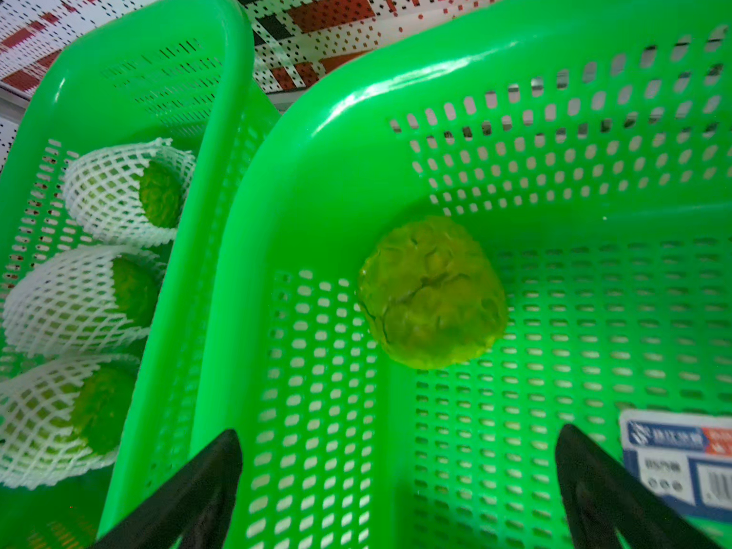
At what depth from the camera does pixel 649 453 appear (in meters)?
0.123

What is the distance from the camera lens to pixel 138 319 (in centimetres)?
26.3

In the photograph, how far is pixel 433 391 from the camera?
171 millimetres

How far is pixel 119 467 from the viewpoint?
13.9 cm

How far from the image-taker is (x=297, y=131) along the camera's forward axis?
0.419 feet

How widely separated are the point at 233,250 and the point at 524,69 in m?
0.118

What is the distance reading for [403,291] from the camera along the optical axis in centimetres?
12.6

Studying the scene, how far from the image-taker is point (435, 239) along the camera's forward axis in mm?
127

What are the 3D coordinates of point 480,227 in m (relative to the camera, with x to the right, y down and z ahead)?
(0.061, -0.024, 0.166)

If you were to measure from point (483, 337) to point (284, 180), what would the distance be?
0.101 metres

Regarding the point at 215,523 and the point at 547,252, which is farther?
the point at 547,252

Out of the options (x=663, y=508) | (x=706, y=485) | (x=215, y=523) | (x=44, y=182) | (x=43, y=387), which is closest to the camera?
(x=663, y=508)

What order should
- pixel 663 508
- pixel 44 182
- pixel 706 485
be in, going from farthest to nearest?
pixel 44 182
pixel 706 485
pixel 663 508

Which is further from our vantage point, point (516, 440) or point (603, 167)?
point (516, 440)

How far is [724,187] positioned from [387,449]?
0.616ft

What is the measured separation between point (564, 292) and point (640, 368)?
0.042 meters

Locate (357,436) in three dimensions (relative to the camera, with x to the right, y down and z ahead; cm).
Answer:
(-0.4, 7.5, 16.2)

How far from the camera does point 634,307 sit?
0.133 m

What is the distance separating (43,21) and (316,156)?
0.389 m

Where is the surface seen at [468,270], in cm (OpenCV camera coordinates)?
(4.0, -0.2, 12.1)

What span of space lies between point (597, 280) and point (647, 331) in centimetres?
2.7

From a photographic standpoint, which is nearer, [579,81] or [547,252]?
[579,81]

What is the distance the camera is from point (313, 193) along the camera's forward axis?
5.44 inches
